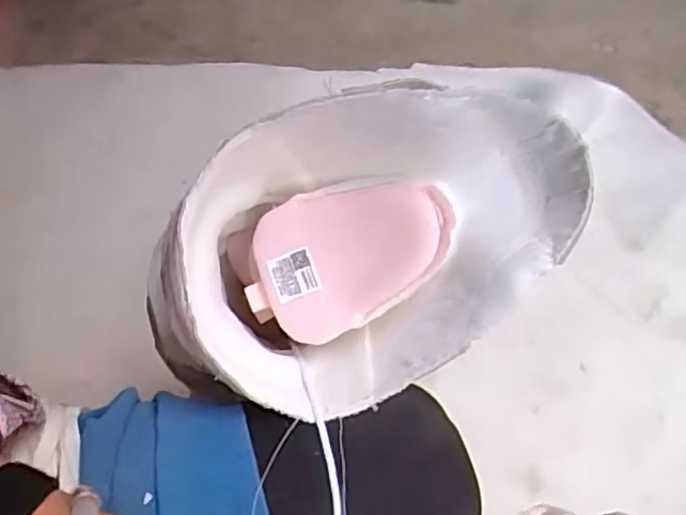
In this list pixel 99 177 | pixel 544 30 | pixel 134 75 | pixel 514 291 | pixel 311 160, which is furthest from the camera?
pixel 544 30

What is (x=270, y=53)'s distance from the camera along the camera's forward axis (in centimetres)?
133.7

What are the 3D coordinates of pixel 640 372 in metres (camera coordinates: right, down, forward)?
(0.358, 0.138, 0.796)

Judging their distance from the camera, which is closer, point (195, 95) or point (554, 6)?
point (195, 95)

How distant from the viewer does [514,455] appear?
0.709 m

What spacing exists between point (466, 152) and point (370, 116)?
0.056 m

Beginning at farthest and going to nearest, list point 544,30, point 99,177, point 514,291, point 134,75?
point 544,30, point 134,75, point 99,177, point 514,291

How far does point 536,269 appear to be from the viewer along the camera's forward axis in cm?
31.8

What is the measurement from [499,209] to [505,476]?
436 mm

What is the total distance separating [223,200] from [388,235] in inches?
3.57

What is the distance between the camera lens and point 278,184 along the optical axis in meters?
0.384

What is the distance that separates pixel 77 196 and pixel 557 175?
2.817 feet

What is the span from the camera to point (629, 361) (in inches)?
31.67

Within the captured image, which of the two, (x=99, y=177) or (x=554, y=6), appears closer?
(x=99, y=177)

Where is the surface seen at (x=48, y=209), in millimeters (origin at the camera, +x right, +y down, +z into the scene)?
(-452, -73, 1018)

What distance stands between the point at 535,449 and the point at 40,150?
879mm

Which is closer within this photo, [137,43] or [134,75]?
[134,75]

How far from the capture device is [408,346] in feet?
1.130

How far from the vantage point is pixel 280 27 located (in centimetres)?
130.3

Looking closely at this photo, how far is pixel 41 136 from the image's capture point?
1089 mm

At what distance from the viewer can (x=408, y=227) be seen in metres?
0.357

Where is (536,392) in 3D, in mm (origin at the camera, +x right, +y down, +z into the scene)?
(224, 156, 765)

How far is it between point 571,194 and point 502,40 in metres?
1.037
